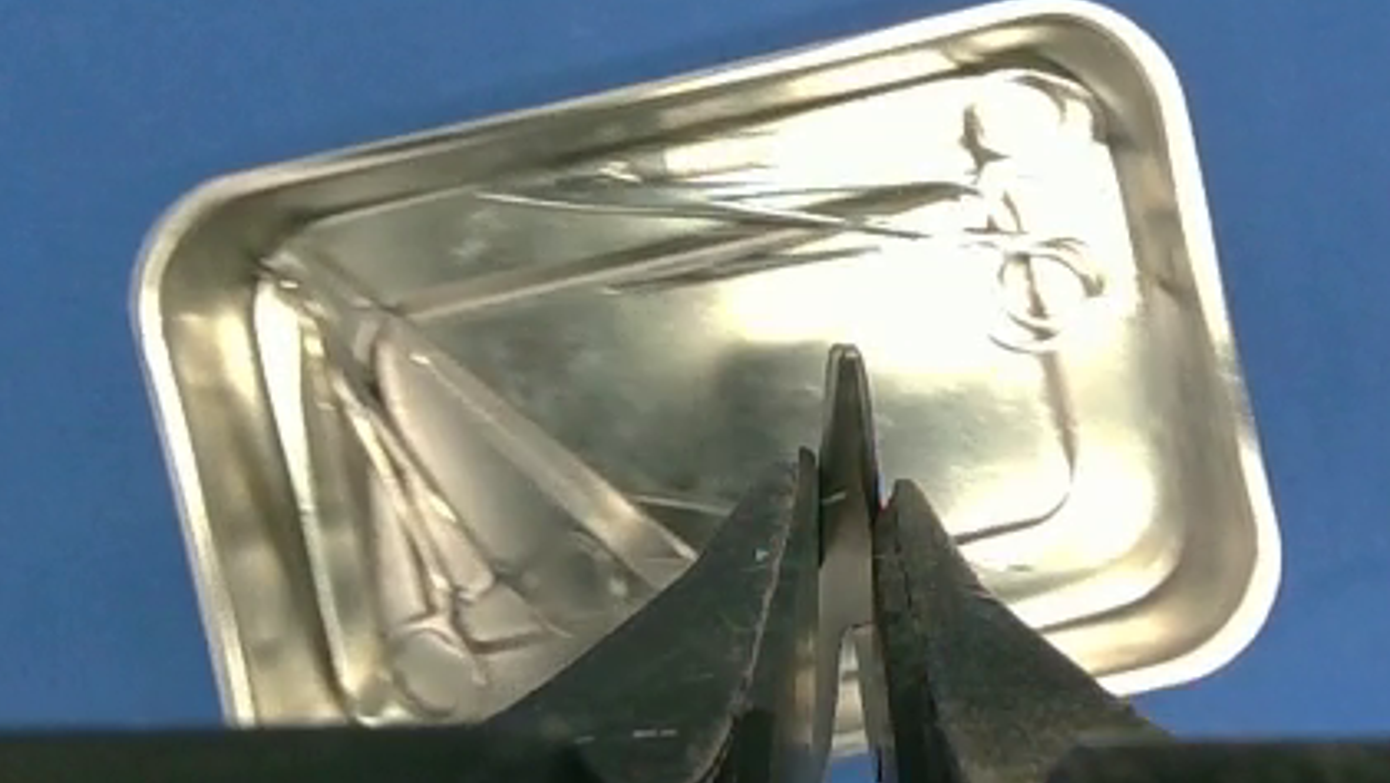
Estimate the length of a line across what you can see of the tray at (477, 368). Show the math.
True size ≈ 23.8 cm
Edges: (186, 536), (1222, 314)
Size in the image = √((1222 - 186)² + (536 - 314)²) = 1060 px
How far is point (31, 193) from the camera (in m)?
0.328
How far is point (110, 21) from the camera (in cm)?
32.9
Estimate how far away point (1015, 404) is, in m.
0.335
